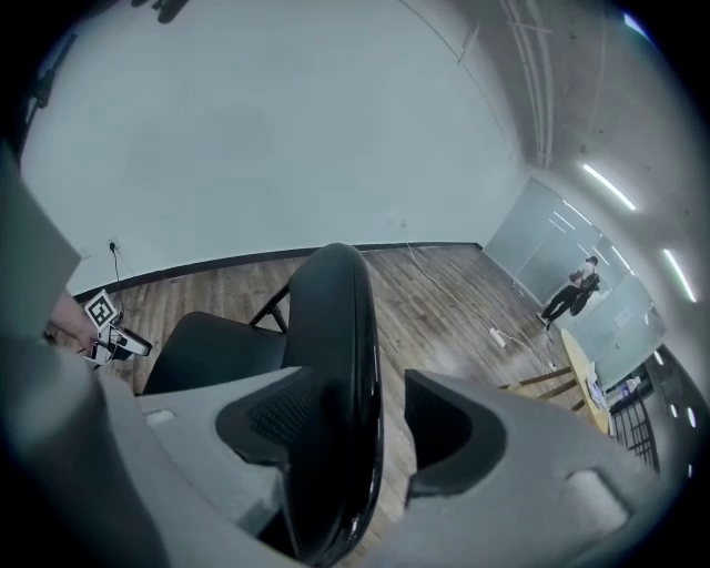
<question>Depth ordering question: the point at (501, 253) in front of the point at (389, 294) relative to the camera? Answer yes or no.</question>
<answer>No</answer>
<question>Depth ordering question: the point at (427, 174) in front of the point at (509, 232) relative to the camera? Answer yes or no.</question>
<answer>Yes</answer>
<question>Depth ordering question: the point at (406, 231) in front of the point at (501, 215) relative to the camera? Answer yes or no.</question>
<answer>Yes</answer>
